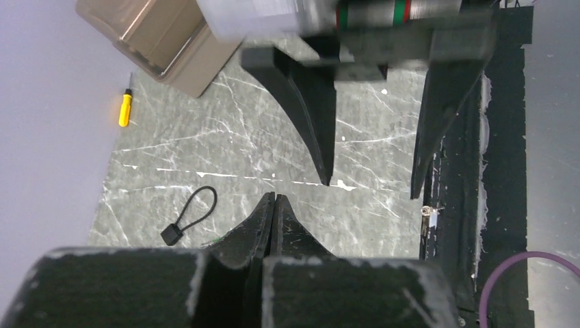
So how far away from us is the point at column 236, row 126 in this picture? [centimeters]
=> 61 cm or so.
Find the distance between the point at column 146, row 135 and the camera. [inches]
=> It's 27 in away.
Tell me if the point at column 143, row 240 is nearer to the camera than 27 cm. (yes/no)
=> no
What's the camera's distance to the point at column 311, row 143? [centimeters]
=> Looks like 20 cm.
